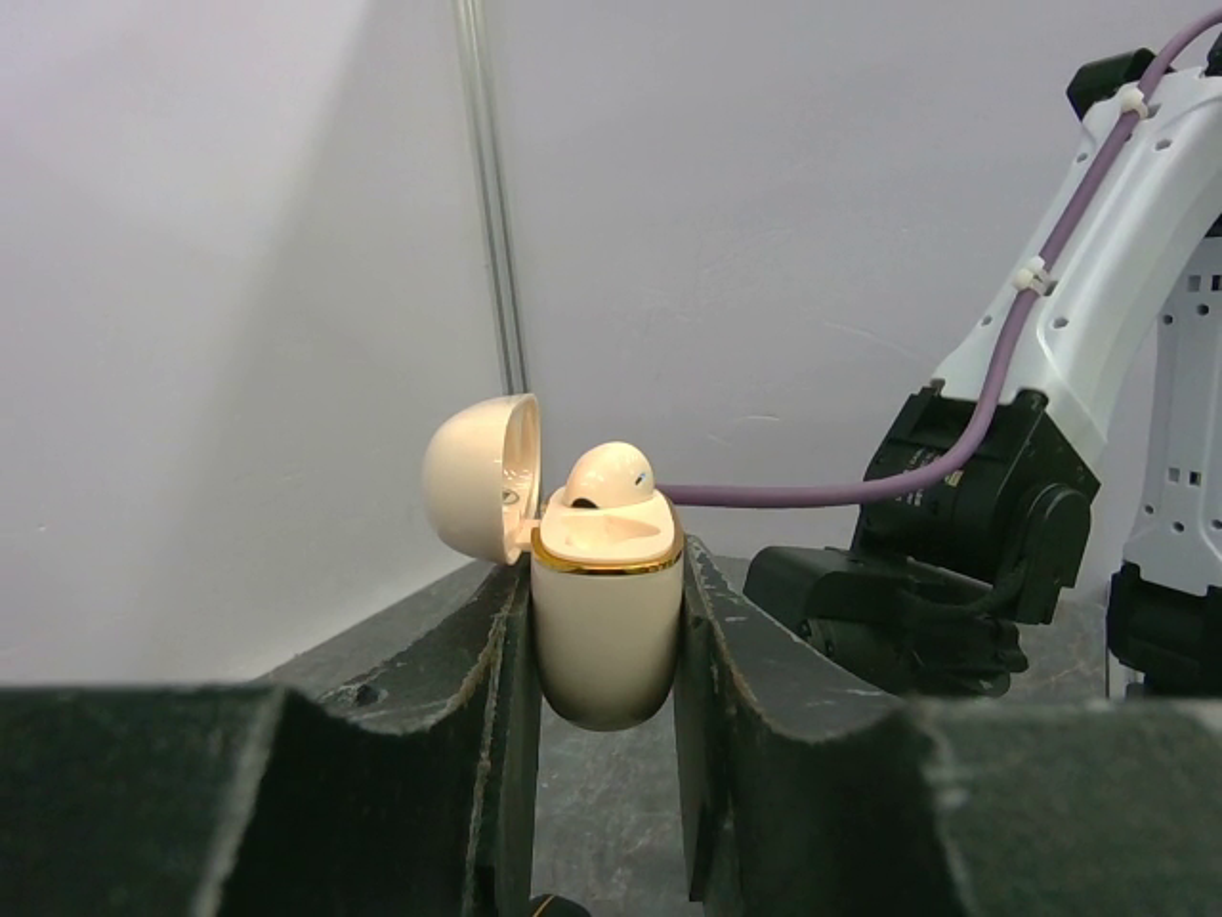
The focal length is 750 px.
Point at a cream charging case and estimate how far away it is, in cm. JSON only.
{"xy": [604, 564], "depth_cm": 10.8}
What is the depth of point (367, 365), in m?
0.864
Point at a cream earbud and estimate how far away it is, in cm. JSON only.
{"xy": [613, 476], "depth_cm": 12.7}
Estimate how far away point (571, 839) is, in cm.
48.4
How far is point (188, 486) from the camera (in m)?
0.701
